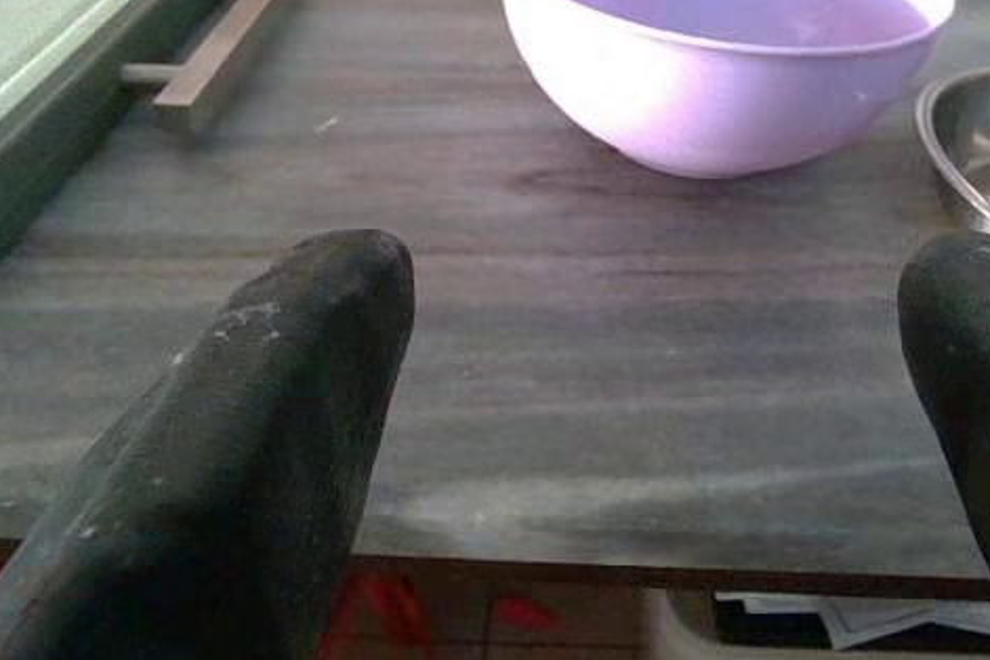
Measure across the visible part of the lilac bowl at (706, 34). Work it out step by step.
Physical span ~ 11.5 cm
Endpoints: (504, 9), (923, 62)
Span in pixels = sqrt((923 - 504)**2 + (62 - 9)**2) = 422 px
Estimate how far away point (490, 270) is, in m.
0.224
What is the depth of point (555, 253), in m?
0.232
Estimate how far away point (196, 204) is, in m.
0.234
